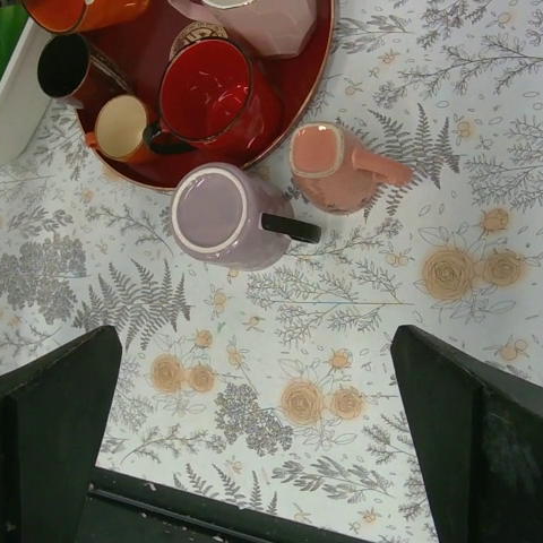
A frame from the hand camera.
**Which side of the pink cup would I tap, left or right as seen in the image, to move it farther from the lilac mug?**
left

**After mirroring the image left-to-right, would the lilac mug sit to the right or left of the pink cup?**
right

